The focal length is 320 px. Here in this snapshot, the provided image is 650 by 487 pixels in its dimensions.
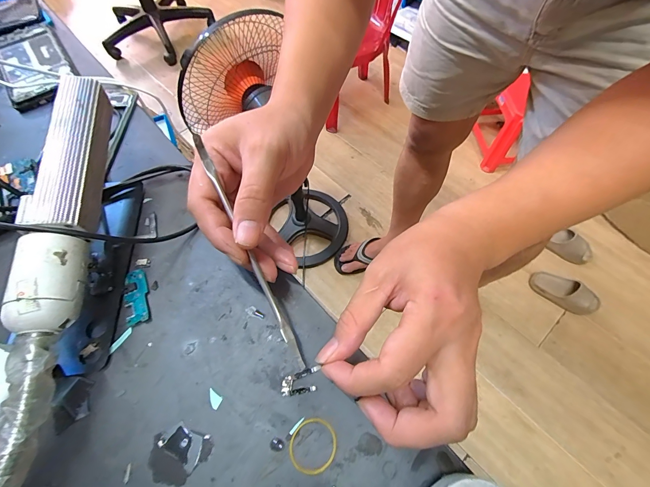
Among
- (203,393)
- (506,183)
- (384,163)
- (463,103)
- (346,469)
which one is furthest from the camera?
(384,163)

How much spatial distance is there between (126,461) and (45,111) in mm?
366

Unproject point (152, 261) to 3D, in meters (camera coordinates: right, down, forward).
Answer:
(-0.139, 0.015, 0.256)

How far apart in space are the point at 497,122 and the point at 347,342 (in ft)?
4.79

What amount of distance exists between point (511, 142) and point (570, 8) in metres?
0.84

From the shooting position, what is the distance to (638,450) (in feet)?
2.66

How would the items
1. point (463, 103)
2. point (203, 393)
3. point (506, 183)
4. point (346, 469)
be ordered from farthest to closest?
point (463, 103), point (506, 183), point (203, 393), point (346, 469)

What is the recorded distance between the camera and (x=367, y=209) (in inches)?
47.17

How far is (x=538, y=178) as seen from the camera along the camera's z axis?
0.23 meters

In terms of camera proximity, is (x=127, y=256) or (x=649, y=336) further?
(x=649, y=336)

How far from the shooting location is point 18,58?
381 millimetres

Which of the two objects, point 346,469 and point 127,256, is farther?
point 127,256

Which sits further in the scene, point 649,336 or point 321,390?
point 649,336

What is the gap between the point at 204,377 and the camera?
0.21 m

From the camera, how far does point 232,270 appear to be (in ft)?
0.82

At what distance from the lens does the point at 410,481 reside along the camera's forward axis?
0.18m

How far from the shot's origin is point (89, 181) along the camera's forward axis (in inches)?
8.89

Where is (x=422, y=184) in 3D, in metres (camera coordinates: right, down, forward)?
(0.249, -0.150, 0.811)

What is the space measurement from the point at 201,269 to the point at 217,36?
590 mm

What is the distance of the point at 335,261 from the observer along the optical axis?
1.08 metres

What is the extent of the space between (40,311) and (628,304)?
1.41 m

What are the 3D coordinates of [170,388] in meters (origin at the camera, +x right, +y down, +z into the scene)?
(-0.103, 0.097, 0.211)

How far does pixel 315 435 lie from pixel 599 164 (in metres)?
0.27
